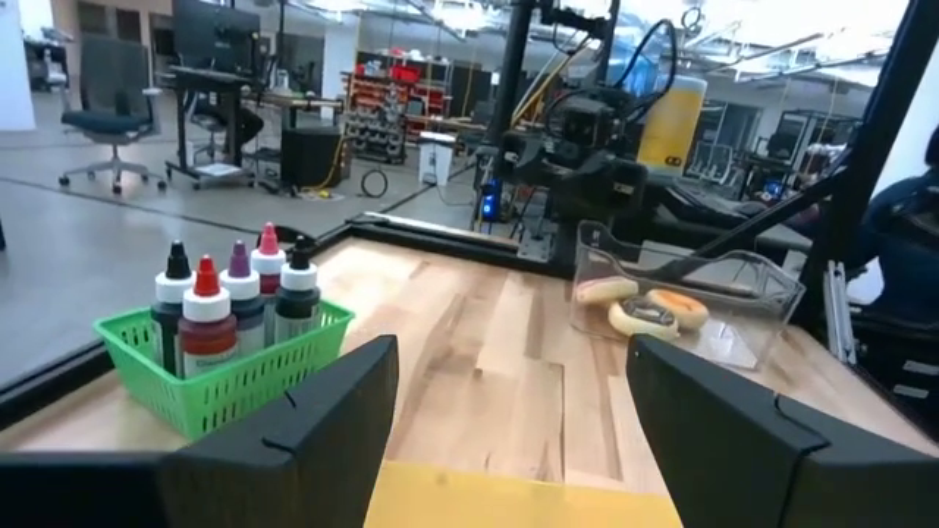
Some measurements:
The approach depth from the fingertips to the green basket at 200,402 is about 157 mm.
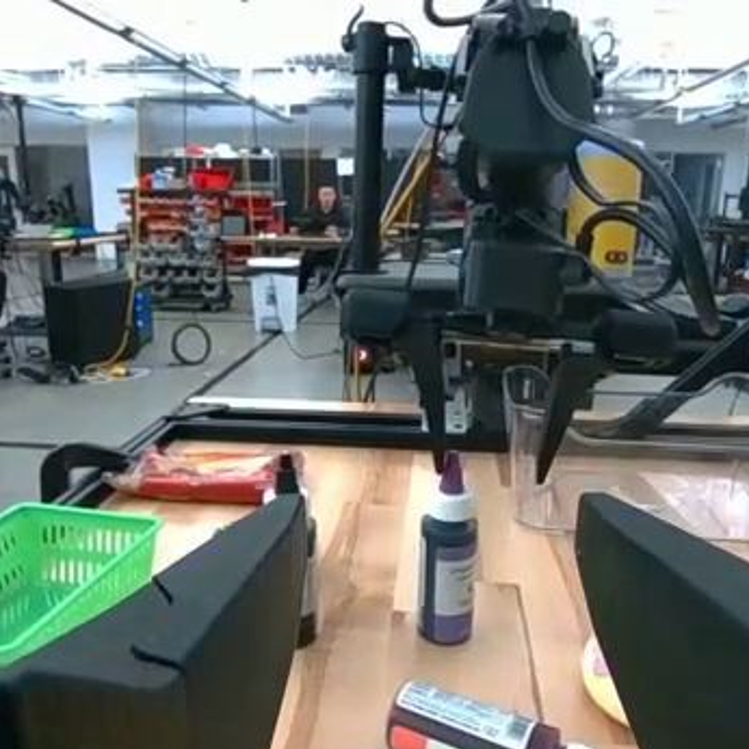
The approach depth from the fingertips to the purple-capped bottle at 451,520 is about 265 mm.
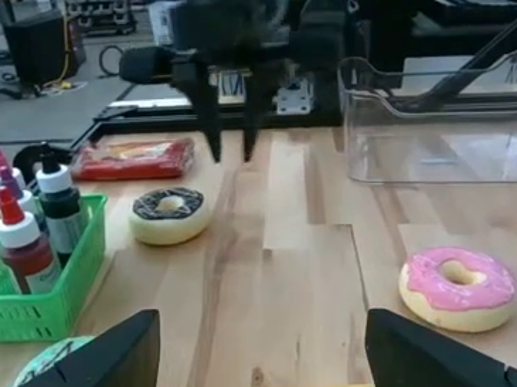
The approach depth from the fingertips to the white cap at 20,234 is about 202 mm.
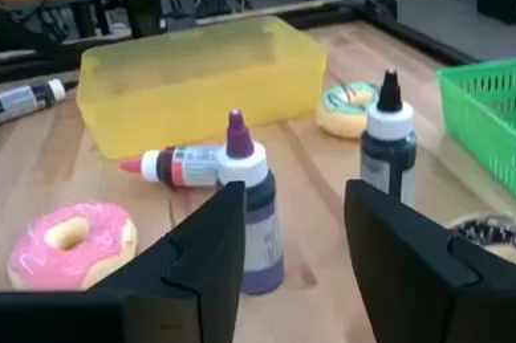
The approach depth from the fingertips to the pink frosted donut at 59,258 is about 129 mm.
